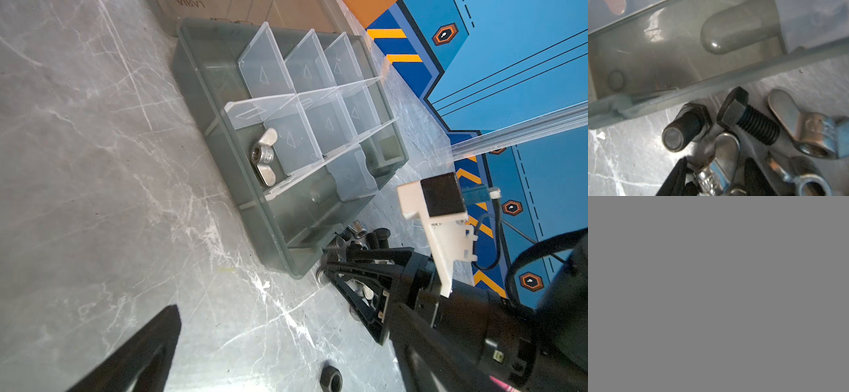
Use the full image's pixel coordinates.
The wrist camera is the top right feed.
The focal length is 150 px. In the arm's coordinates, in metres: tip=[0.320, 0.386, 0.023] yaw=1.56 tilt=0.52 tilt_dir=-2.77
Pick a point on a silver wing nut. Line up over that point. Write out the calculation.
Silver wing nut: pixel (720, 168)
Going straight down, the gripper lands at: (714, 166)
Offset right in the picture: about 0.005 m
Offset up in the picture: about 0.002 m
Picture right, in the arm's axes = (cos(yaw), sin(yaw)) = (cos(1.56), sin(1.56)) = (0.011, 1.000)
Picture up, in the arm's axes = (-sin(yaw), cos(yaw)) = (-1.000, 0.011)
Move = offset right * picture right + offset up * picture up = 0.005 * (0.011, 1.000) + 0.002 * (-1.000, 0.011) = (-0.002, 0.005) m
New position = tip + move = (0.320, 0.386) + (-0.002, 0.005) = (0.318, 0.391) m
Distance to move = sqrt((-0.002)^2 + 0.005^2) = 0.005 m
Lined up to begin with (within 0.02 m)? 0.005 < 0.02, so yes
